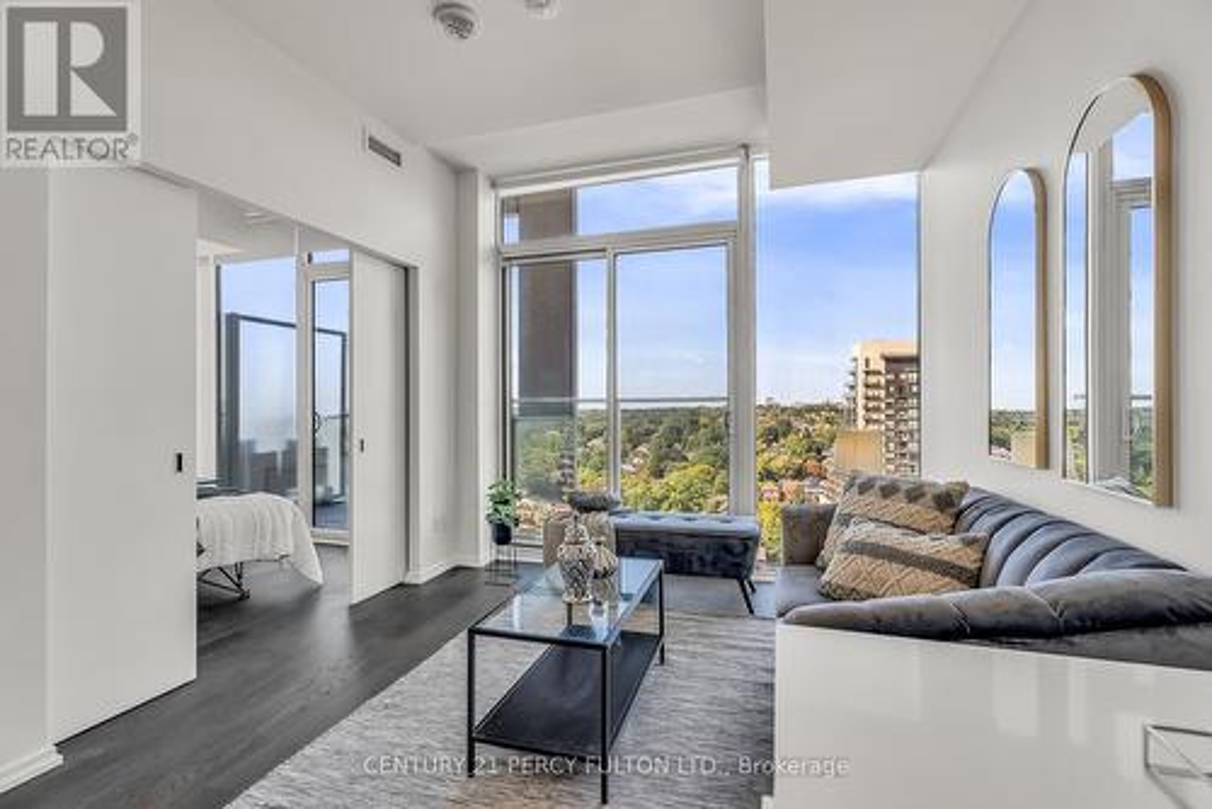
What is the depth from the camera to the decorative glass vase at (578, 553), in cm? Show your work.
Edge pixels: (575, 512), (575, 604)
Actual size parallel to the image plane ≈ 35.9 cm
Size in pixels = 604 - 512 = 92 px
Focal length ≈ 570 px
Depth = focal length * actual size / size in pixels = 570 * 35.9 / 92 = 222.4 cm
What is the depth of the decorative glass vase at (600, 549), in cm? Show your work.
Edge pixels: (596, 512), (608, 577)
Actual size parallel to the image plane ≈ 29.4 cm
Size in pixels = sqrt((608 - 596)^2 + (577 - 512)^2) = 66 px
Depth = focal length * actual size / size in pixels = 570 * 29.4 / 66 = 253.9 cm
